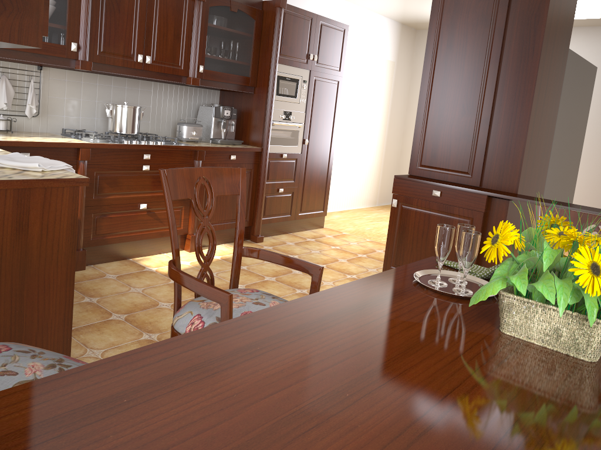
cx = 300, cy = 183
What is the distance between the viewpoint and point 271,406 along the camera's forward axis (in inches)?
26.4

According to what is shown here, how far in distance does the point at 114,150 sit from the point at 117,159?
59 millimetres

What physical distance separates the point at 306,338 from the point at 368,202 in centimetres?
613

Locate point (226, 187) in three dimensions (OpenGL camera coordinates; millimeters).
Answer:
(-236, -13, -1646)

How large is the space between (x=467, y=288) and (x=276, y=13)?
342cm

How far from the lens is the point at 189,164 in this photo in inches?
151

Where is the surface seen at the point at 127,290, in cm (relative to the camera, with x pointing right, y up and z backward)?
(-102, -63, -304)

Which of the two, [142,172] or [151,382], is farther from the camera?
[142,172]

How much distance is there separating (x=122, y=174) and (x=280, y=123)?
1.53m

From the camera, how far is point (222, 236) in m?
4.25

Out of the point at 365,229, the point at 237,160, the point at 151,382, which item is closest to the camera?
the point at 151,382

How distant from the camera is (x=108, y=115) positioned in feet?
11.9

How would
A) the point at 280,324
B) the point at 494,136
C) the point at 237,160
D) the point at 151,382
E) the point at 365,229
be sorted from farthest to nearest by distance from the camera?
the point at 365,229 → the point at 237,160 → the point at 494,136 → the point at 280,324 → the point at 151,382

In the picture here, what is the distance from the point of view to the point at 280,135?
456 cm

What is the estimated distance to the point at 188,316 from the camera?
4.64 ft

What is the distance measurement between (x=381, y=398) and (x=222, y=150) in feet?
11.2

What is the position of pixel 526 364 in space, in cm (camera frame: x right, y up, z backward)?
(38, -31, -88)

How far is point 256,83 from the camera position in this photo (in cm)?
438

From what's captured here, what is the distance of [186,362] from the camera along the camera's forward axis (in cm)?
76

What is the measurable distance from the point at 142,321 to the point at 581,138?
11.6 feet

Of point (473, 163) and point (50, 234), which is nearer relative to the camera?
point (50, 234)

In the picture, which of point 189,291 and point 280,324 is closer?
point 280,324

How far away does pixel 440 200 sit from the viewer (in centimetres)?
323
